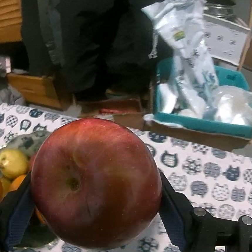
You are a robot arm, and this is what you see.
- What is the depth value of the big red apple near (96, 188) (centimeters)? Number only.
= 7.7
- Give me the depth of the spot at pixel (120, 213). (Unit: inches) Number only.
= 3.0
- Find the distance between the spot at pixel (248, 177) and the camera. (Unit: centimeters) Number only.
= 33.0
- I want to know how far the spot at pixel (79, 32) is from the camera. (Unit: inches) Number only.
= 17.0
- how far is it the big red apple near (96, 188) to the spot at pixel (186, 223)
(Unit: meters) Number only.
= 0.046
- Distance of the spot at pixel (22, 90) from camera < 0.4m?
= no
